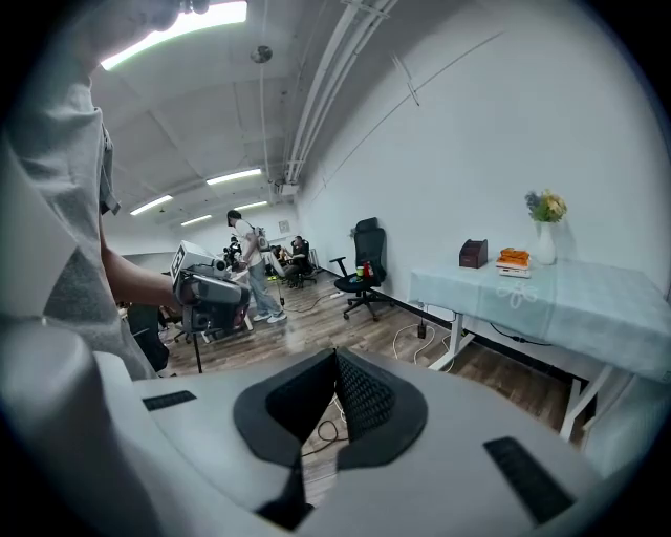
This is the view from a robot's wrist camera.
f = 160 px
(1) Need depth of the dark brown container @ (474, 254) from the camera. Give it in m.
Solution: Its depth is about 0.63 m.
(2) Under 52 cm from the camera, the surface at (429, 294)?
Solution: no
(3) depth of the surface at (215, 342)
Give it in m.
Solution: The surface at (215, 342) sits about 1.82 m away.
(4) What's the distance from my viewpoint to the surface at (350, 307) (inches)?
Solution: It's about 79 in away.
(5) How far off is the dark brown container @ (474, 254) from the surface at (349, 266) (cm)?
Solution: Looks like 244 cm.
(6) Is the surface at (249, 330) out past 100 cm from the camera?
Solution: yes
